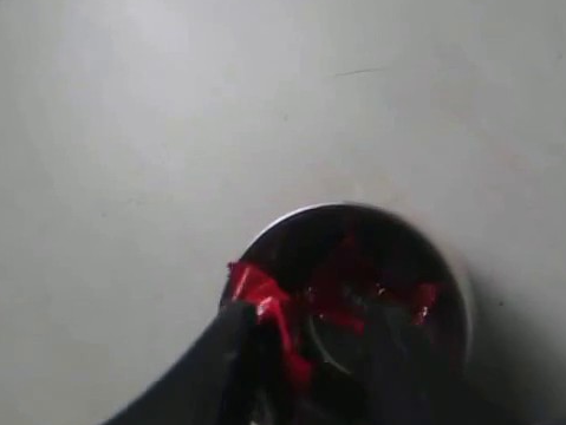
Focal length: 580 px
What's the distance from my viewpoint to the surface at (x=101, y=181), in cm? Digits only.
26.8
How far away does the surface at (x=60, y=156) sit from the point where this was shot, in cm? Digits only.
27.6
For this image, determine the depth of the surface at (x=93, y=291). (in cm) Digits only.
26.2
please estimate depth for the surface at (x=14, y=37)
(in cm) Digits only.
29.3
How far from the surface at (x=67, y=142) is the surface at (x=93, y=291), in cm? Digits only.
7.0
